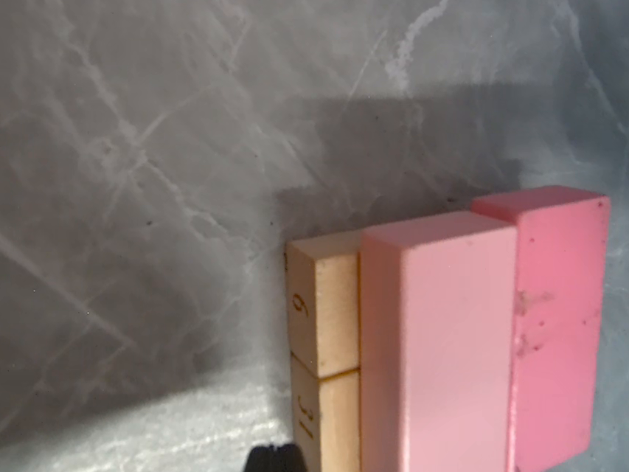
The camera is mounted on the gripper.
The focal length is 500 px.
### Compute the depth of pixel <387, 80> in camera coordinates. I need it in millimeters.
Measured from the camera, pixel <387, 80> is 117 mm away.

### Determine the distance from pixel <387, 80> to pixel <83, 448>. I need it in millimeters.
The actual distance between pixel <387, 80> and pixel <83, 448> is close to 101 mm.

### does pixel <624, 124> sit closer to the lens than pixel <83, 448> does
no

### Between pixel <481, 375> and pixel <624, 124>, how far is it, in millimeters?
The distance of pixel <624, 124> from pixel <481, 375> is about 102 mm.

